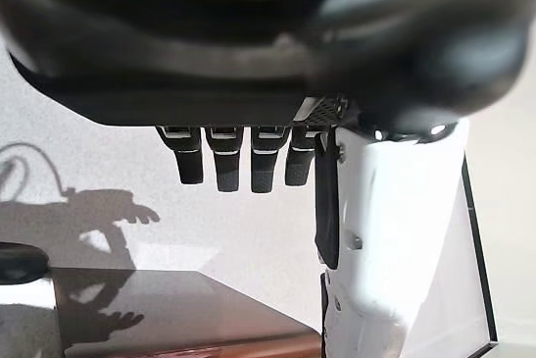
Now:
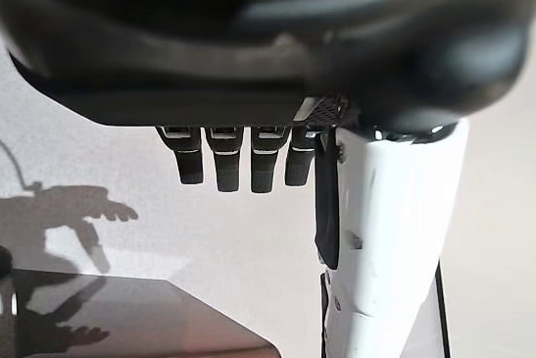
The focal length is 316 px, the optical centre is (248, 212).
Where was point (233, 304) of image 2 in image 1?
[266, 292]
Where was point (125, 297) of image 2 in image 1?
[159, 289]
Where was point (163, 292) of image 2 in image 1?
[195, 283]
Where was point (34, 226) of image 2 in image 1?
[69, 226]
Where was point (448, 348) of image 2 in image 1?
[494, 329]
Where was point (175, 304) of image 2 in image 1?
[208, 294]
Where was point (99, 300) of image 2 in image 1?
[134, 293]
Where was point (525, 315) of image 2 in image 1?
out of view
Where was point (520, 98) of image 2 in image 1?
out of view
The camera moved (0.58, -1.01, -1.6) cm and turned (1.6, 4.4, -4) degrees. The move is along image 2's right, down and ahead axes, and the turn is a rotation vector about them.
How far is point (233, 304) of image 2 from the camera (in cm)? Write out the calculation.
Same point in image 1: (266, 292)
Lens distortion: small
Without the rotation = (266, 292) rotated by (-1.6, -4.4, 4) degrees = (236, 302)
Disparity in x = 236 - 233 = 3 px, too small to triangulate
Depth ≈ 77.9 cm
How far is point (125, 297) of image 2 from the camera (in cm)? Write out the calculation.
Same point in image 1: (159, 289)
Lens distortion: small
Without the rotation = (159, 289) rotated by (-1.6, -4.4, 4) degrees = (126, 293)
Disparity in y = 293 - 297 = -4 px, too small to triangulate
Depth ≈ 47.1 cm
